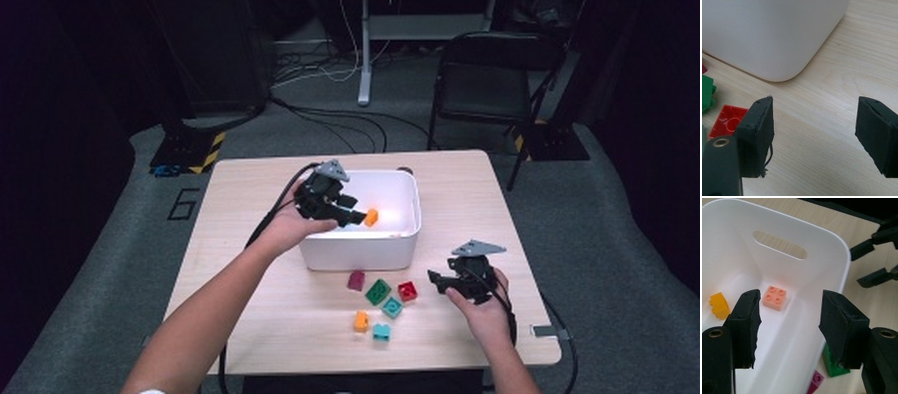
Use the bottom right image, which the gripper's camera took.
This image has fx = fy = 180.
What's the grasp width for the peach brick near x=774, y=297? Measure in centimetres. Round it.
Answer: 3 centimetres
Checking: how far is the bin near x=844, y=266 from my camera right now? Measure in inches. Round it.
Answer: 7 inches
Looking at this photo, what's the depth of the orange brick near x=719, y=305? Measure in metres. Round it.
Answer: 0.27 metres
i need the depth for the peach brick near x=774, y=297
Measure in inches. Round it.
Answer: 12 inches
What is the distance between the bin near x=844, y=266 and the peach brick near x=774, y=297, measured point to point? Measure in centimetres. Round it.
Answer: 14 centimetres
